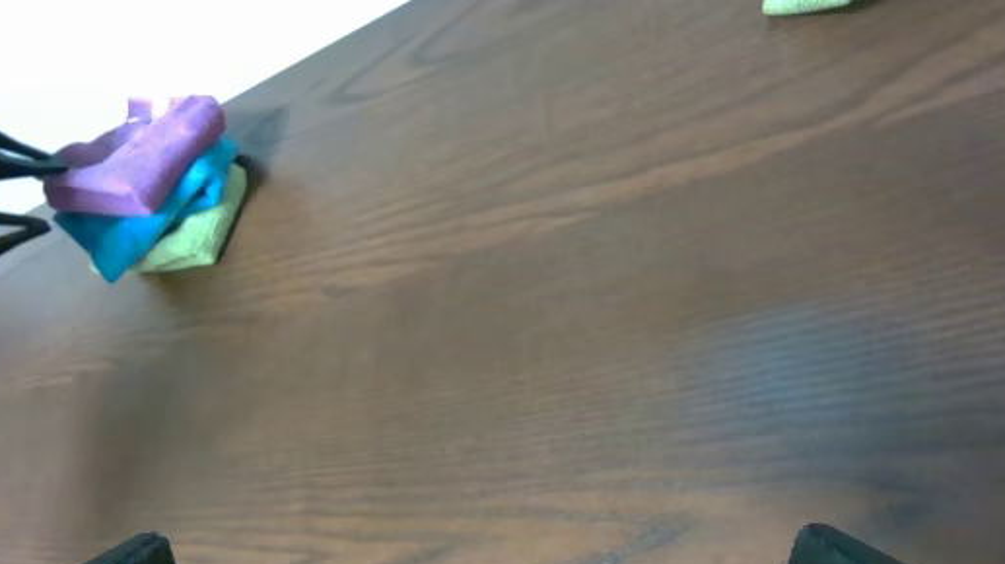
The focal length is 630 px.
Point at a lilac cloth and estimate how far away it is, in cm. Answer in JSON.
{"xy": [129, 166], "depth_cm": 51.2}
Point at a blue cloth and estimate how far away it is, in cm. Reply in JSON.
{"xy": [115, 240], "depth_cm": 53.8}
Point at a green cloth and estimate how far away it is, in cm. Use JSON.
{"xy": [189, 246], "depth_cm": 54.2}
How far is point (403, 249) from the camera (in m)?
0.432
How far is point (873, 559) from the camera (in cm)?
8.0
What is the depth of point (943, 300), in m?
0.247
